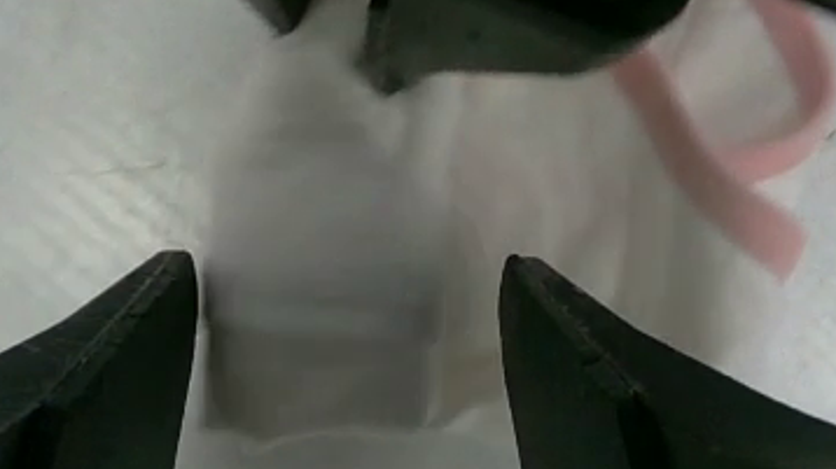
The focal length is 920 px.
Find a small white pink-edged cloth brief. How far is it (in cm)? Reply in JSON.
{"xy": [370, 215], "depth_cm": 14.8}
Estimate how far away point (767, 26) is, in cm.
16.4
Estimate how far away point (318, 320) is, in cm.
15.1
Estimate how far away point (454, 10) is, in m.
0.076
